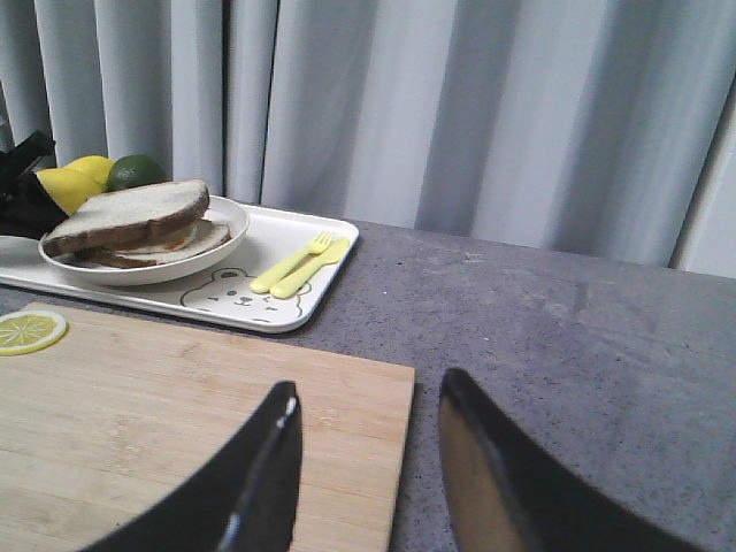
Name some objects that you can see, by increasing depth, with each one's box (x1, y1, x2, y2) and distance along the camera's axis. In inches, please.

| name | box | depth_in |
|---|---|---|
| wooden cutting board | [0, 304, 414, 552] | 14.1 |
| lemon slice | [0, 310, 68, 355] | 17.0 |
| sandwich | [41, 179, 230, 268] | 20.7 |
| white tray | [0, 205, 359, 334] | 21.3 |
| yellow plastic fork | [250, 231, 334, 293] | 22.0 |
| yellow plastic knife | [270, 238, 351, 299] | 22.0 |
| yellow lemon | [36, 168, 103, 215] | 24.9 |
| white bowl | [38, 195, 250, 286] | 25.6 |
| yellow lemon | [64, 155, 114, 191] | 27.0 |

